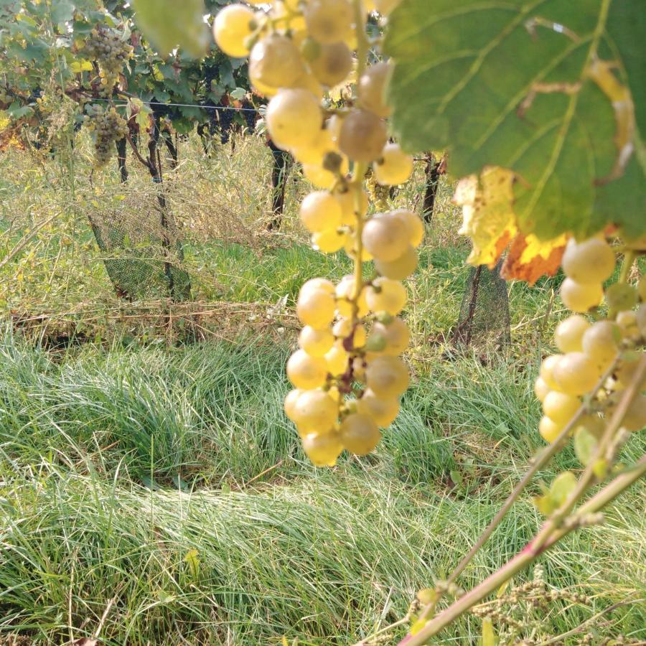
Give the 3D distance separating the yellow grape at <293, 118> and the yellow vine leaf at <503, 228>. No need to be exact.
about 7 centimeters
